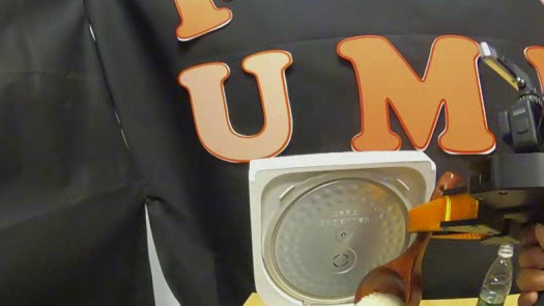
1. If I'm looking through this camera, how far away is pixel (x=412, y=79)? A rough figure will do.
27 inches
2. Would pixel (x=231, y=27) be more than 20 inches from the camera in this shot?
yes
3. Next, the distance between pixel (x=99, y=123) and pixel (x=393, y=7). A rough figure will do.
35 inches
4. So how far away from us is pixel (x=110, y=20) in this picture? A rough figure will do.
37 inches
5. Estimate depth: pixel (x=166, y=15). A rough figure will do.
36 inches
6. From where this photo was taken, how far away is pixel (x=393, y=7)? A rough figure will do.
28 inches
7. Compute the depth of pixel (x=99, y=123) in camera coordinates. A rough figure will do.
35 inches
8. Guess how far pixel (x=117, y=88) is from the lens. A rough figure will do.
38 inches
